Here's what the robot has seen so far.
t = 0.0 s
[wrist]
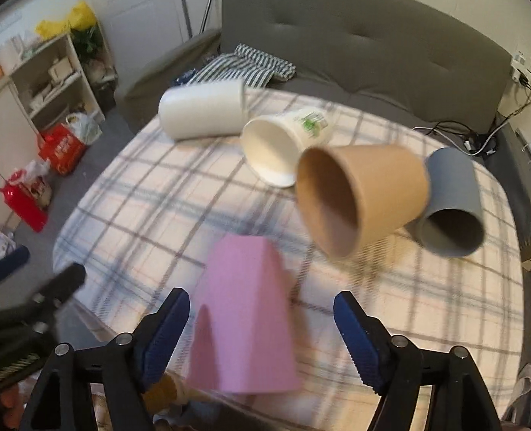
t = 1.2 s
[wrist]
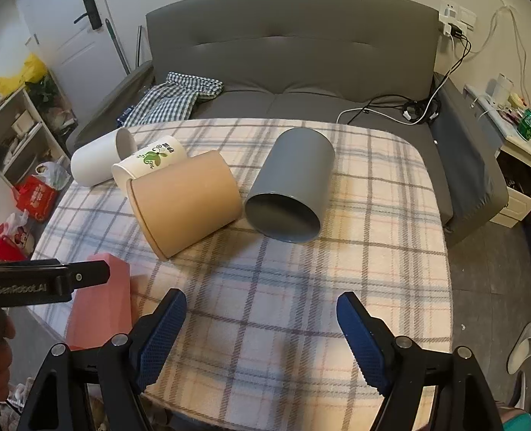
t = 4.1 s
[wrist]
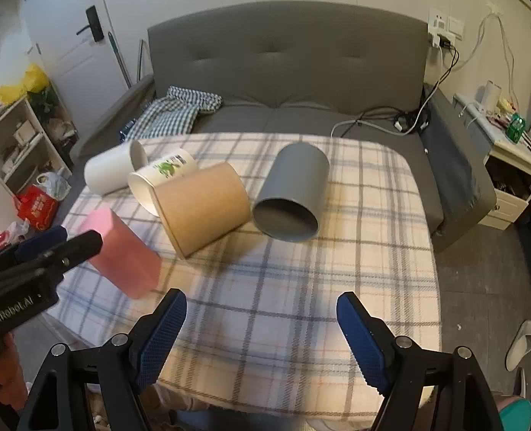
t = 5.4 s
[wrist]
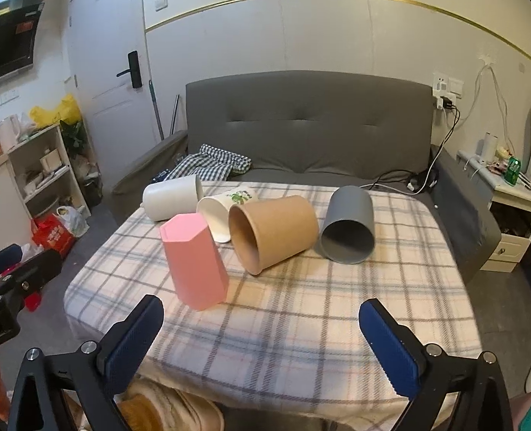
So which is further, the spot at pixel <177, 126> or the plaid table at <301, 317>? the spot at pixel <177, 126>
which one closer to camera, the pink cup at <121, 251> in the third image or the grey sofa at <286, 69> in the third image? the pink cup
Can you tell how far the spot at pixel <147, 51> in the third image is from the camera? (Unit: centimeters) 85.6 cm
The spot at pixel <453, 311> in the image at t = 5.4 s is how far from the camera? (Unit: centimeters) 20.2 cm
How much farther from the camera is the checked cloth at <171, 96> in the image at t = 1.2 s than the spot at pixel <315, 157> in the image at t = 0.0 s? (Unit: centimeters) 59.4 cm
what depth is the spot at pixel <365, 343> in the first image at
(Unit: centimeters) 7.4 cm
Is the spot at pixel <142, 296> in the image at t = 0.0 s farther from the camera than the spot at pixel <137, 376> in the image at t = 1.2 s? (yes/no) yes
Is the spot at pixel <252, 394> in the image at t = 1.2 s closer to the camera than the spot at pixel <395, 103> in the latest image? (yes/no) yes
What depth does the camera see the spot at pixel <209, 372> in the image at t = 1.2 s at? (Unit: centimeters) 16.1 cm
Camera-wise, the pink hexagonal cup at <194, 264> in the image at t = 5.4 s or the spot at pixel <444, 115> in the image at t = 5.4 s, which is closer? the pink hexagonal cup at <194, 264> in the image at t = 5.4 s
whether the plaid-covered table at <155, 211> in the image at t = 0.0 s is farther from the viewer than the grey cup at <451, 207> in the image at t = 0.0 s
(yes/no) yes
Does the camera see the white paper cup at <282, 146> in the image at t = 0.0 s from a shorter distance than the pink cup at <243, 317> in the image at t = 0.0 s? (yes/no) no
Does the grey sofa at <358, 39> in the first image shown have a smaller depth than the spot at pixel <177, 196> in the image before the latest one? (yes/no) no
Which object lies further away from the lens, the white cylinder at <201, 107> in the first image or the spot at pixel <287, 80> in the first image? the spot at pixel <287, 80> in the first image
